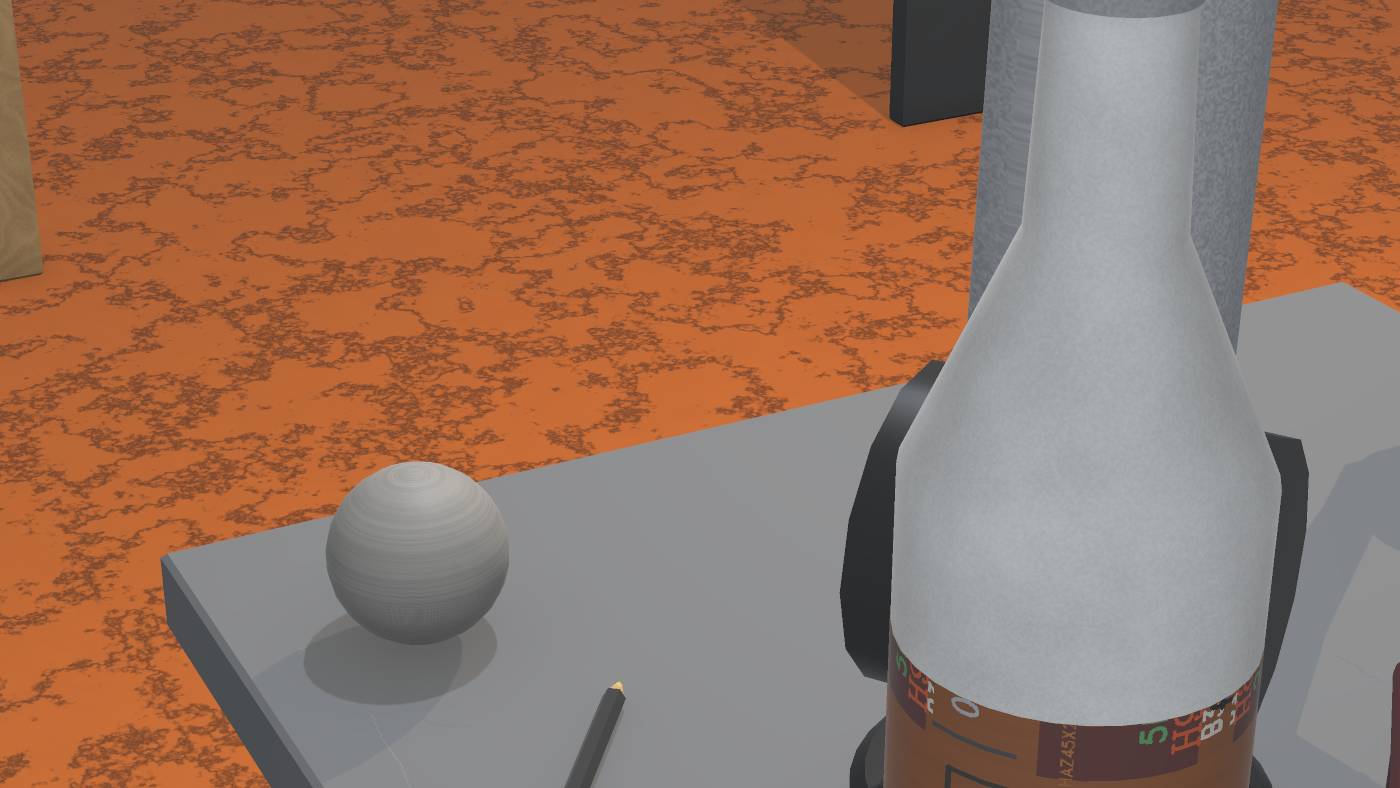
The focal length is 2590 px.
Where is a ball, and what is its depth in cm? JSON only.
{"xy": [417, 553], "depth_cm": 77.6}
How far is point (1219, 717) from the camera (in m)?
0.507
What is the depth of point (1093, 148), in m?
0.471
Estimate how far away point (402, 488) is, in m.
0.785
